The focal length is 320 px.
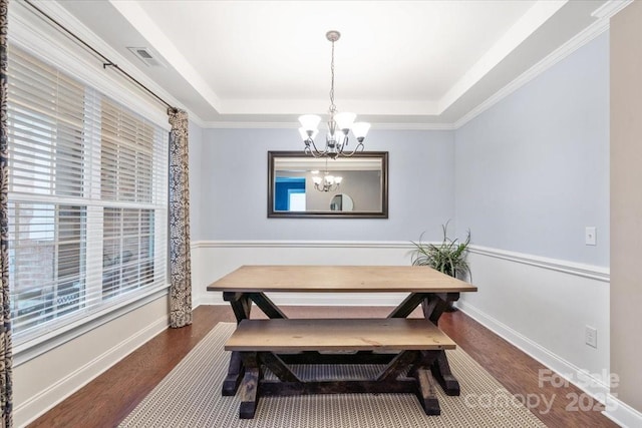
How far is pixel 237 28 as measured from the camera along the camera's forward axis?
2.35m

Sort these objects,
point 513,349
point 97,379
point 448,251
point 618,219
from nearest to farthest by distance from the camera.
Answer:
point 618,219 → point 97,379 → point 513,349 → point 448,251

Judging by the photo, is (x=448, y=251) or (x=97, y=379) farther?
(x=448, y=251)

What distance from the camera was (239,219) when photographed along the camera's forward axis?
4.09 meters

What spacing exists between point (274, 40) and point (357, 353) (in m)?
2.47

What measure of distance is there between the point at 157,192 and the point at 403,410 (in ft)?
9.26

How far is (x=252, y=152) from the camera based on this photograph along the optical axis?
4.08m

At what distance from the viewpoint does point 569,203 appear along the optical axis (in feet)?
7.31

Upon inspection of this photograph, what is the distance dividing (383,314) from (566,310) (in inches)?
70.6

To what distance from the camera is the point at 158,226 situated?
124 inches

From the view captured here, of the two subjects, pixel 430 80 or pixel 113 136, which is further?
pixel 430 80

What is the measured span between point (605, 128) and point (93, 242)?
136 inches

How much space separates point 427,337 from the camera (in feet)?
6.17

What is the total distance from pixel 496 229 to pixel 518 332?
3.17 feet

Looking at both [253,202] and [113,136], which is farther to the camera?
[253,202]

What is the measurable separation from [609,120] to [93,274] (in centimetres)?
348

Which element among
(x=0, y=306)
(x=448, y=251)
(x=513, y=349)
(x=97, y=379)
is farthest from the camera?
(x=448, y=251)

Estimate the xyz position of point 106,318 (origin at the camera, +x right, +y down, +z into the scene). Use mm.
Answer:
(-1599, 779, 2354)

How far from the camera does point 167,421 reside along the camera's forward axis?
1.74m

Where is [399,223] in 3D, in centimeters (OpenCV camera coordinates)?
(102, 12, 407)

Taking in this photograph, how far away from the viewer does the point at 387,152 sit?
13.3 feet

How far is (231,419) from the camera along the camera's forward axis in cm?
177

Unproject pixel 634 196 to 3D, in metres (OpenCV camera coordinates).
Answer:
(1.64, -0.09, 1.65)
